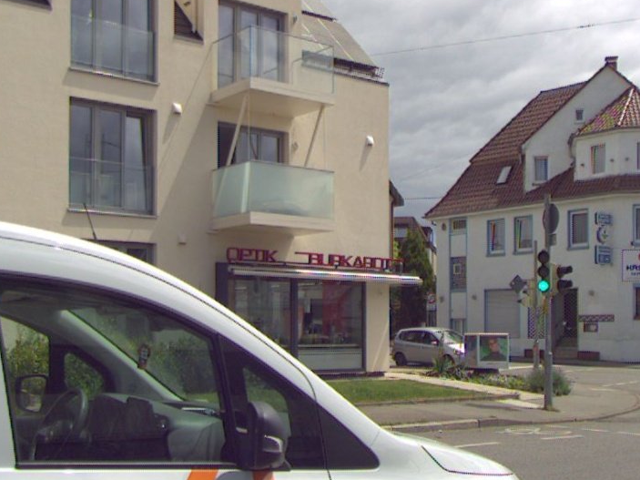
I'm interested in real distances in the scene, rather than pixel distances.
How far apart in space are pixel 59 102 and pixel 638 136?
31235 millimetres

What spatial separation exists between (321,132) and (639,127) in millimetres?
24396

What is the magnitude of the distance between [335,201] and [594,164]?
24.0 meters

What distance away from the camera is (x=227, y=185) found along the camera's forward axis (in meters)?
19.5

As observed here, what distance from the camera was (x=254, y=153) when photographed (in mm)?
21230

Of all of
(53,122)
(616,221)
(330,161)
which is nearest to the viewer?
(53,122)

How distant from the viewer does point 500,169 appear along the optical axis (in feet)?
163

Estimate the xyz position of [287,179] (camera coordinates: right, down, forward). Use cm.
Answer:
(-82, -136, 2166)

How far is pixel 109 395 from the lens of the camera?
3901 mm

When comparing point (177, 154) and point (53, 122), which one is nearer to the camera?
point (53, 122)

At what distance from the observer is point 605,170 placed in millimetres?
42114

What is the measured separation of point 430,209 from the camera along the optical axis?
162 feet

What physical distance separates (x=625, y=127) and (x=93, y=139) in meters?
30.1

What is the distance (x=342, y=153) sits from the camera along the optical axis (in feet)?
74.7

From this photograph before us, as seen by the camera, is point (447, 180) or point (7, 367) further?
point (447, 180)

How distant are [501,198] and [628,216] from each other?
6.53m

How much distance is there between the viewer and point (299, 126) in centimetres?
2195

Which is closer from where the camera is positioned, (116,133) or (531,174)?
(116,133)

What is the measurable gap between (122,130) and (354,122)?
6562 millimetres

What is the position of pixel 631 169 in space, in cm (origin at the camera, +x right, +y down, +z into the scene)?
(1387, -295, 4171)

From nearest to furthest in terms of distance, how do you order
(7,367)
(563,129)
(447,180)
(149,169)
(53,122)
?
(7,367) → (53,122) → (149,169) → (563,129) → (447,180)

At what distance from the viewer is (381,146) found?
933 inches

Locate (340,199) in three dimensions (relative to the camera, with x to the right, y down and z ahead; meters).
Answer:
(0.49, -0.96, 22.66)
